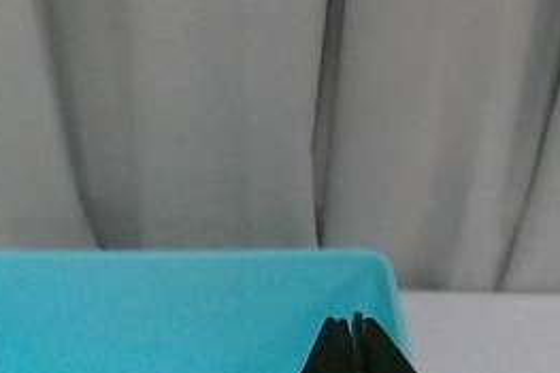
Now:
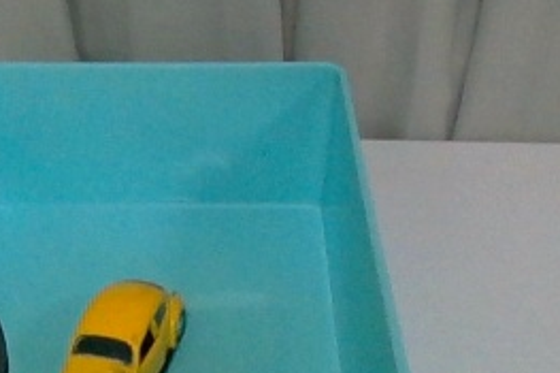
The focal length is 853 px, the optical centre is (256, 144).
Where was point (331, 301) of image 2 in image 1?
out of view
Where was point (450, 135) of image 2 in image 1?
[499, 286]
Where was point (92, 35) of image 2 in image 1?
[96, 181]
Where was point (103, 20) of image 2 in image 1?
[109, 170]
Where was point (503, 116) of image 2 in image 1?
out of view
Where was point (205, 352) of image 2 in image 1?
out of view
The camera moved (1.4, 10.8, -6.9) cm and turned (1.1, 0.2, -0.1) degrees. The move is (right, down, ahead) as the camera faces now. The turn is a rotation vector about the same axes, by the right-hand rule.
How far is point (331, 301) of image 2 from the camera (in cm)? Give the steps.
Same point in image 1: out of view, so can't triangulate
Depth ≈ 46.8 cm
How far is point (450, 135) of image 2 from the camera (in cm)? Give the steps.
Same point in image 1: (499, 286)
Lens distortion: small
Corrected for the turn = (499, 286) rotated by (-1.1, -0.2, 0.1) degrees = (496, 303)
Shift in y = 303 - 135 = 168 px
Pixels from centre = 303 - 144 = 159 px
Depth = (focal length * move down - pixels from centre * move ahead) / shift = (853 * 10.8 - 159 * (-6.9)) / 168 = (9212.4 - (-1097.1)) / 168 = 10309.5 / 168 = 61.4 cm
